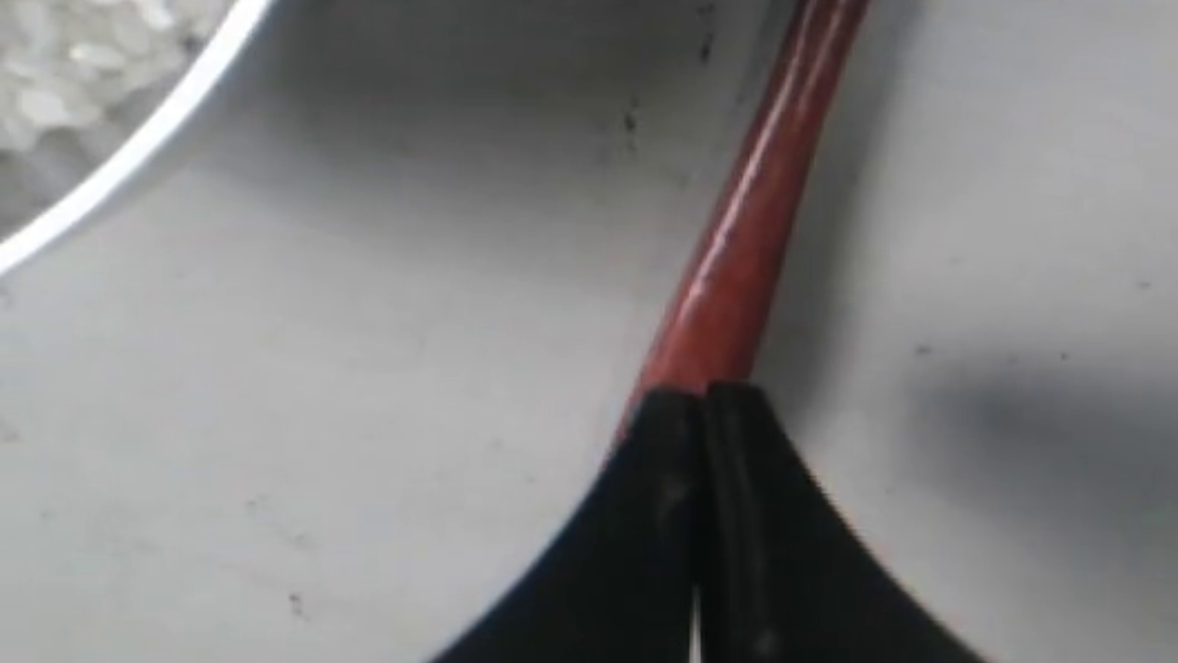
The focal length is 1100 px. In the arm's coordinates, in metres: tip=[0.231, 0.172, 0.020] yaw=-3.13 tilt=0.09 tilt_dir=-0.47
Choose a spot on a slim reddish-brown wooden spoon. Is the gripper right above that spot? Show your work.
Slim reddish-brown wooden spoon: at (813, 41)
Going straight down, the gripper lands at: (722, 342)
Offset right in the image ≈ 0.009 m
Offset up in the image ≈ 0.041 m
Image right, in the arm's axes = (cos(yaw), sin(yaw)) = (cos(-3.13), sin(-3.13)) = (-1.000, -0.012)
Image up, in the arm's axes = (-sin(yaw), cos(yaw)) = (0.012, -1.000)
Move = offset right × image right + offset up × image up = 0.009 × (-1.000, -0.012) + 0.041 × (0.012, -1.000) = (-0.009, -0.041) m
Target = tip + move = (0.231, 0.172) + (-0.009, -0.041) = (0.222, 0.131) m
Length of the move = √((-0.009)² + (-0.041)²) = 0.042 m
Lined up (within 0.02 m)? 0.042 ≥ 0.02, so no
